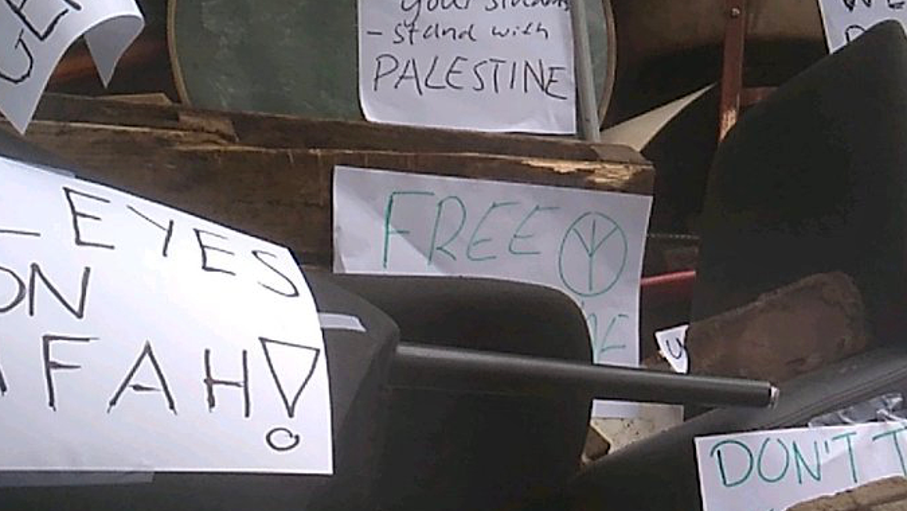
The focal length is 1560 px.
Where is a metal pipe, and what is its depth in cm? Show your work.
Position in the image: (563, 375)
Opposite edges: (395, 362), (774, 393)
Size in the image = √((774 - 395)² + (393 - 362)²) = 380 px
True size ≈ 25.1 cm
Depth = focal length × true size / size in the image = 1560 × 25.1 / 380 = 103.0 cm
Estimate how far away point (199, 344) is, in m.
0.813
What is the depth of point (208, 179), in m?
1.274
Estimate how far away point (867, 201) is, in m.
1.366
